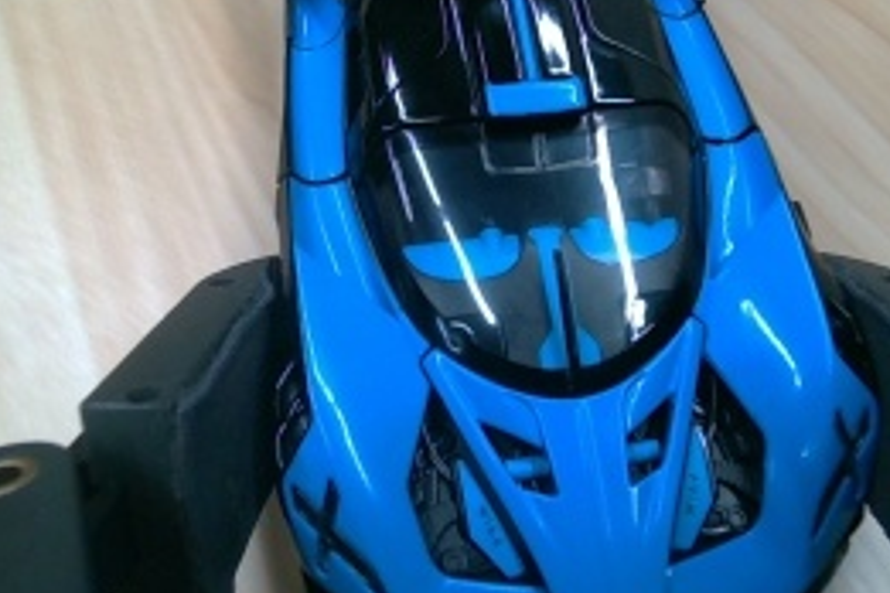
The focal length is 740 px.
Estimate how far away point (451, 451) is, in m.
0.070
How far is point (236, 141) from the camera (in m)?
0.130
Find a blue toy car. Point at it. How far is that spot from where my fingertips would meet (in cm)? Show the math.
Where the fingertips would meet: pixel (541, 291), depth: about 11.2 cm
Blue toy car: pixel (577, 437), depth: about 6.9 cm
Forward = object depth - fingertip depth = 6.9 - 11.2 = -4.3 cm
Right of the fingertips: about 0.0 cm
Down from the fingertips: about 1.1 cm
Straight-line distance = sqrt(forward^2 + right^2 + down^2) = sqrt((-4.3)^2 + 0.0^2 + 1.1^2) = 4.4 cm
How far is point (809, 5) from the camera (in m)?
0.143
